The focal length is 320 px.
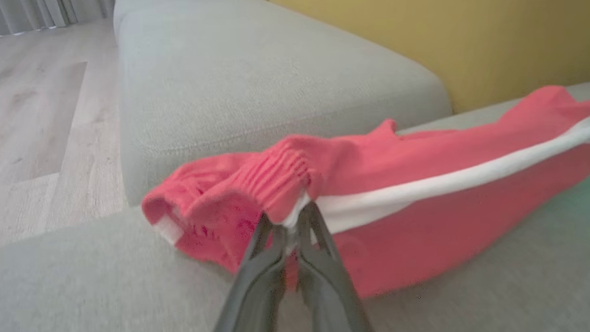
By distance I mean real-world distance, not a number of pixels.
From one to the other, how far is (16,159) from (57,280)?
112.1 cm

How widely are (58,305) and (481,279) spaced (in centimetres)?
26.5

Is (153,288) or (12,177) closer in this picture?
(153,288)

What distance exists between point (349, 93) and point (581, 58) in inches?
17.65

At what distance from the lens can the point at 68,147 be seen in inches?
42.48

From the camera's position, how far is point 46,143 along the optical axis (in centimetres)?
111.4

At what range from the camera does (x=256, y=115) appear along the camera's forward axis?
1.520 ft

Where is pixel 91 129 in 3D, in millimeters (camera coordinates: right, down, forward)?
(-761, -137, 1187)

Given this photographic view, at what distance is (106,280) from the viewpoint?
210 millimetres

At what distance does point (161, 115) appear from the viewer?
467 mm

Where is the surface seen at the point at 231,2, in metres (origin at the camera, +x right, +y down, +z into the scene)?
(-0.220, -0.569, 1.134)

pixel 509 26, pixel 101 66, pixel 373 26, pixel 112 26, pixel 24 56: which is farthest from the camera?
pixel 112 26

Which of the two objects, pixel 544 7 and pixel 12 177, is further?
pixel 12 177

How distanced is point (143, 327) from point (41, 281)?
99mm

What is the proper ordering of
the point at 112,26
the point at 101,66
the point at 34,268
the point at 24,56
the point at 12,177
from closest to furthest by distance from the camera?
1. the point at 34,268
2. the point at 12,177
3. the point at 101,66
4. the point at 24,56
5. the point at 112,26

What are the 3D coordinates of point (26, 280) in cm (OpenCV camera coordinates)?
(-19.3, 8.3, 21.9)

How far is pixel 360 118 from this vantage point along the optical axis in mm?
505

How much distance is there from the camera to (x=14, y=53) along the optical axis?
7.105 ft

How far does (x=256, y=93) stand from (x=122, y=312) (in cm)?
36.7

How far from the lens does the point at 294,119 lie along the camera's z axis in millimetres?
473

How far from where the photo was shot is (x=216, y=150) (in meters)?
0.433

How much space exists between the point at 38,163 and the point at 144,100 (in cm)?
77.2

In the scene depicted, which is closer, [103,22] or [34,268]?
[34,268]
